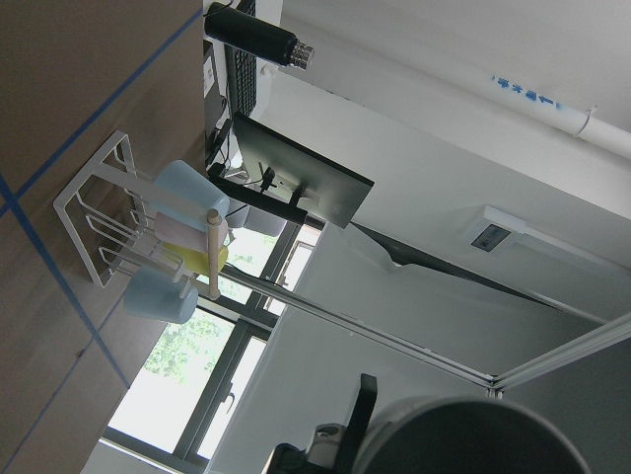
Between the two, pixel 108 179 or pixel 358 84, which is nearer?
pixel 108 179

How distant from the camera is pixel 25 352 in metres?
0.592

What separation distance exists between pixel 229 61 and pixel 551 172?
179.8cm

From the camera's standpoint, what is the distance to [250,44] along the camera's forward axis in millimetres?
940

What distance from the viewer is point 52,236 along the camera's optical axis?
21.55 inches

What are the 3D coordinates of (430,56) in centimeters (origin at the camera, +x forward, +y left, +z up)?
(231.3, -57.6, 92.2)

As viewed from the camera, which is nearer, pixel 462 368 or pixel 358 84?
pixel 462 368

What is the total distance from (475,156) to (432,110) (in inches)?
12.79

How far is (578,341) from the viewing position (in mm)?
1011

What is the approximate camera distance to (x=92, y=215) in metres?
0.581

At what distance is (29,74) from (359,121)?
6.736ft

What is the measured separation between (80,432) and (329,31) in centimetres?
216.2

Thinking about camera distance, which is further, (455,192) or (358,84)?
(455,192)

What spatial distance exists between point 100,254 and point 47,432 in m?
0.339

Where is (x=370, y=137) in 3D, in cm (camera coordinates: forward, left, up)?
(241.3, -28.4, 53.5)

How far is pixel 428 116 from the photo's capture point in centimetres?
231.0

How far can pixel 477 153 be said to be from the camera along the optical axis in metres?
2.249

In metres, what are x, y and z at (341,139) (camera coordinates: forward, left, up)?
(2.494, -0.138, 0.543)

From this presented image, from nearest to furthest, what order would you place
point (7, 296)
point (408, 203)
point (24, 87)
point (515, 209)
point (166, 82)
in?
point (24, 87), point (7, 296), point (166, 82), point (515, 209), point (408, 203)

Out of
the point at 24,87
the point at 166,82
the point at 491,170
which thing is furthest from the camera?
the point at 491,170

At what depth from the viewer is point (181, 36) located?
2.133ft

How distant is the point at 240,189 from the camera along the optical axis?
115.9 centimetres

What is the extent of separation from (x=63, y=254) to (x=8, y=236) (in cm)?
12.0
